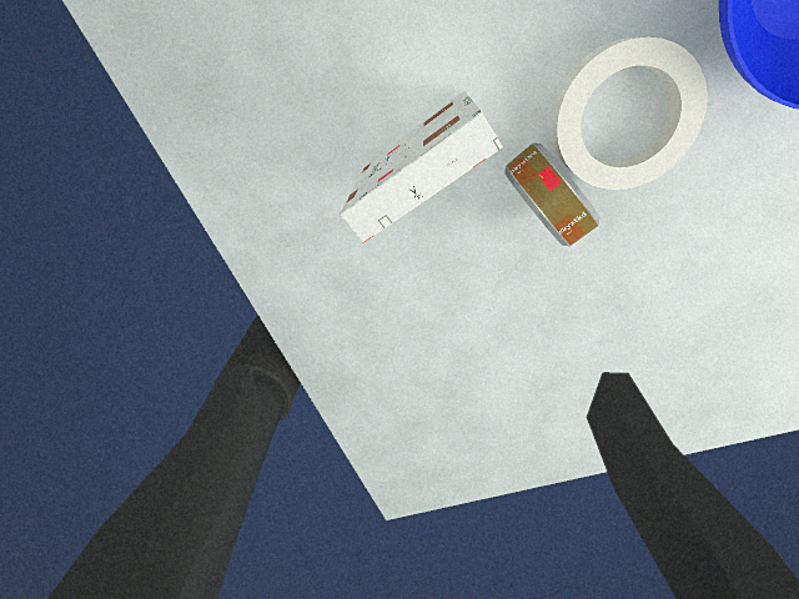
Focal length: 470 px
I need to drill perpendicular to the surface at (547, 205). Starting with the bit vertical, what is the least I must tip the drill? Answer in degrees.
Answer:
approximately 16 deg
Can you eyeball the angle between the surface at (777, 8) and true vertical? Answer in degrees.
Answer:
approximately 90 deg
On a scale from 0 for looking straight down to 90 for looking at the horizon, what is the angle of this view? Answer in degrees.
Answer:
approximately 29 deg
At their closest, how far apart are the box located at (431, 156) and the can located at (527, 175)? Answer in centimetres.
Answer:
approximately 4 centimetres
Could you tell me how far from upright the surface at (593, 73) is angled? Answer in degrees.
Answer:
approximately 90 deg
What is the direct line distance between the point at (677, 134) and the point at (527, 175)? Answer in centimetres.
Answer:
approximately 13 centimetres
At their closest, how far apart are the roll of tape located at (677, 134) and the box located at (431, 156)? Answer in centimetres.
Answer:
approximately 6 centimetres
